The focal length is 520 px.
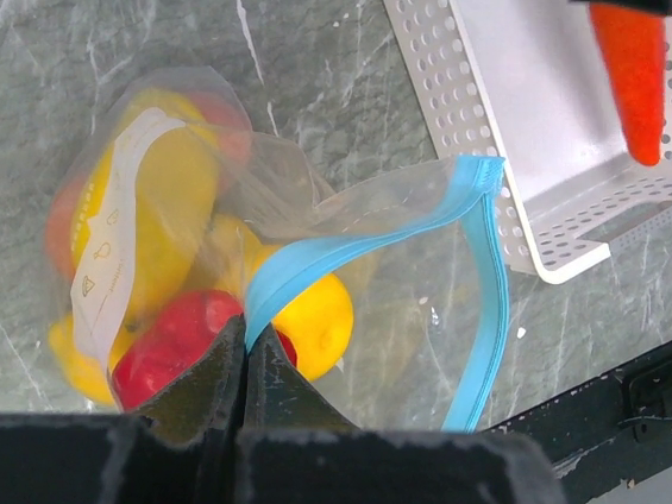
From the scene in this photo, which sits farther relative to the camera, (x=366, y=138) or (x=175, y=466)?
(x=366, y=138)

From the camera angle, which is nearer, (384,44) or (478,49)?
(384,44)

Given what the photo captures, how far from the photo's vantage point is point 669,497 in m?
0.561

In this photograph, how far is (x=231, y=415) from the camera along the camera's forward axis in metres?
0.079

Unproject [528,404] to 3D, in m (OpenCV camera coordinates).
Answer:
(0.174, 0.140, 0.487)

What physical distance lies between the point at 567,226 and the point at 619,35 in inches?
5.77

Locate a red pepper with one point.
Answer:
(169, 341)

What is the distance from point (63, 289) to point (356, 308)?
21.7cm

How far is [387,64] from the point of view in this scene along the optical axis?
41.1cm

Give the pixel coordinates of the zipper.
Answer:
(331, 256)

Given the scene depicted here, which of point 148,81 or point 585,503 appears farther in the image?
point 585,503

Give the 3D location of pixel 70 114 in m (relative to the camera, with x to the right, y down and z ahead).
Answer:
(-0.175, -0.091, 0.321)

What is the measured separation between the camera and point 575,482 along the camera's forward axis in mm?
508

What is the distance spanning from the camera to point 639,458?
1.774 ft

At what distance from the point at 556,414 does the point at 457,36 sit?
1.154 ft

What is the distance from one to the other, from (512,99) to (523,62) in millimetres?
33

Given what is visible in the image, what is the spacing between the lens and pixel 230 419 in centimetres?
7.7

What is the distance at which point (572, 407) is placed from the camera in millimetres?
506

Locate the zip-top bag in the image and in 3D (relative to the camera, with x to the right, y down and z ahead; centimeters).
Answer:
(415, 323), at (6.4, 6.0, 43.4)

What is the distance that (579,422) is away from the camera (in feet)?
1.672
